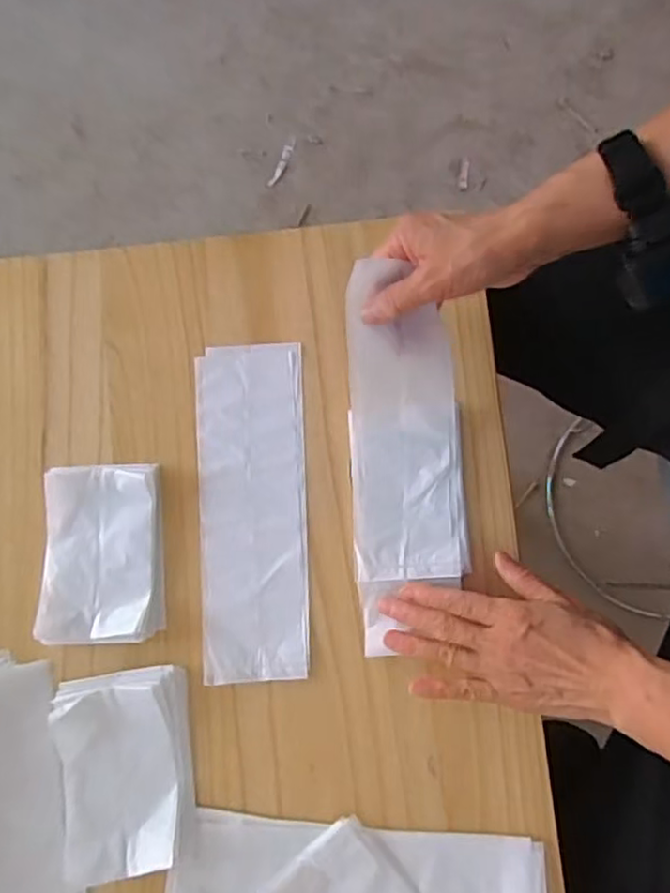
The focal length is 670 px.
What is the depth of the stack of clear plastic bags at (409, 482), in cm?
48.5
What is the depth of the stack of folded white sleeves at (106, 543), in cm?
50.3
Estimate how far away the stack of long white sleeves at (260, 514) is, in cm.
51.7
